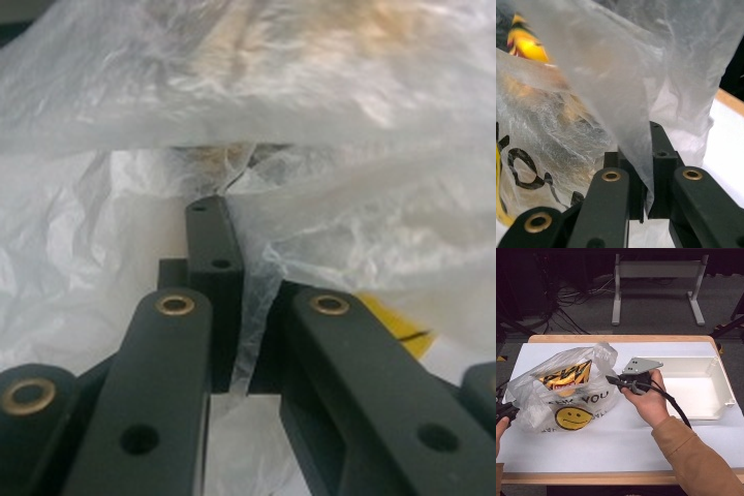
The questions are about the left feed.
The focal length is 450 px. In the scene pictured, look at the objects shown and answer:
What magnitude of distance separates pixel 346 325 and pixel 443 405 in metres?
0.019

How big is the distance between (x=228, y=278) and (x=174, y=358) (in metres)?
0.024

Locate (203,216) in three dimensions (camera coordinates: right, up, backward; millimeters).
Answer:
(-11, 8, -106)

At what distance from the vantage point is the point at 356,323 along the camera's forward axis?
7.5 cm

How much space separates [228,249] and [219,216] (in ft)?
0.056

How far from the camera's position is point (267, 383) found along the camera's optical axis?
0.087m

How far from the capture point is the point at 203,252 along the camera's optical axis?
90 millimetres

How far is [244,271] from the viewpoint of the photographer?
89 millimetres

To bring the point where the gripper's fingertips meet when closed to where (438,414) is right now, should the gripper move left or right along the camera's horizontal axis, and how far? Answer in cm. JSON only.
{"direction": "right", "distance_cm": 2.6}

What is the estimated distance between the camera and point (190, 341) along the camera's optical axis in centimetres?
6.7

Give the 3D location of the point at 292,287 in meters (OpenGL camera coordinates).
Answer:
(0.008, -0.008, -0.087)

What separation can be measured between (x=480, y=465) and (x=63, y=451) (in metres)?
0.047

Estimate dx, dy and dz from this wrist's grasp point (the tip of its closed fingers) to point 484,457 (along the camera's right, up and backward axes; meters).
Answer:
(0.029, -0.020, 0.061)

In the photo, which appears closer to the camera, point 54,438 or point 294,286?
point 54,438

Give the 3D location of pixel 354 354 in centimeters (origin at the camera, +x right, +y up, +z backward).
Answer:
(1.5, -1.5, -6.7)

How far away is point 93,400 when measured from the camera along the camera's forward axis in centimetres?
6.3

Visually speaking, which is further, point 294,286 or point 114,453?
point 294,286

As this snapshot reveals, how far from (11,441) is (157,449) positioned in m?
0.017

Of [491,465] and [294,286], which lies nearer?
[491,465]

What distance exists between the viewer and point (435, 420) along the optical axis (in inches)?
2.19

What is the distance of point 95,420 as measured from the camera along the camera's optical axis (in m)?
0.052

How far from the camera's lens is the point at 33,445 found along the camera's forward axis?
1.92 inches

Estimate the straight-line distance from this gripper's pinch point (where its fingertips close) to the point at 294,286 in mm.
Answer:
28
